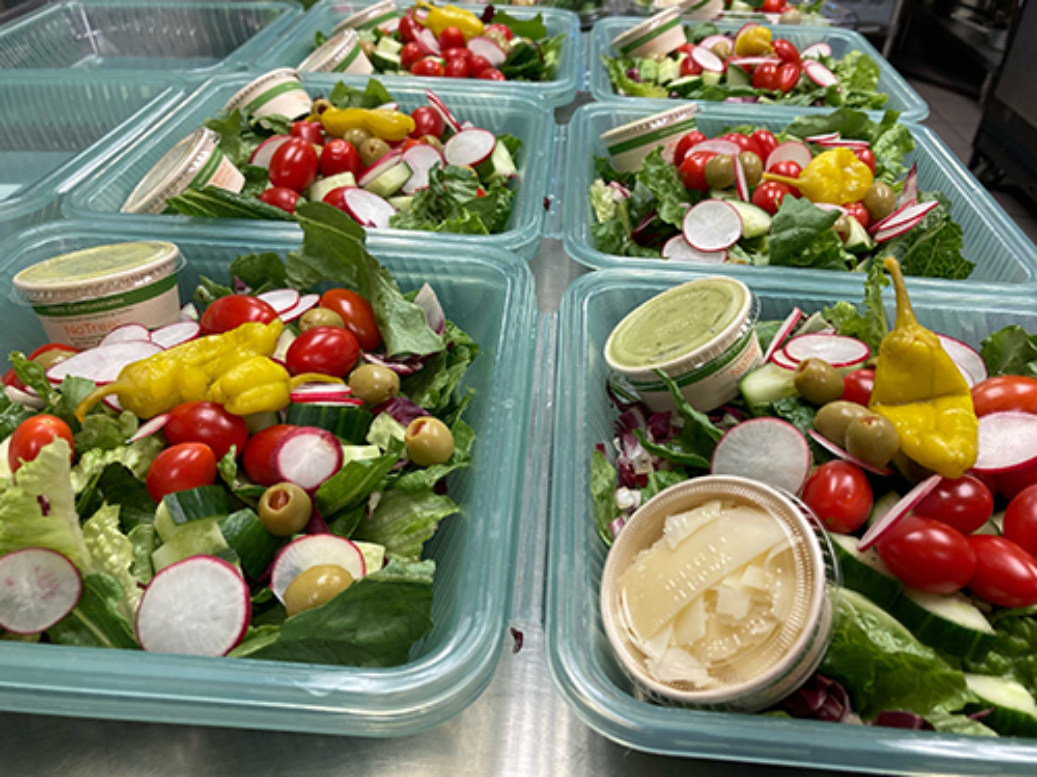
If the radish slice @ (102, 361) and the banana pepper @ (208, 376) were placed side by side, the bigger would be the banana pepper.
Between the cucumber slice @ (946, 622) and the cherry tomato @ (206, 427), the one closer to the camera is the cucumber slice.
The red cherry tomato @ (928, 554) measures 2.5 centimeters across.
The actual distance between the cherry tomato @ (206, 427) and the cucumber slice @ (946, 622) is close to 21.4 centimeters.
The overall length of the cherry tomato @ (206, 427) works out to 2.4 centimeters.
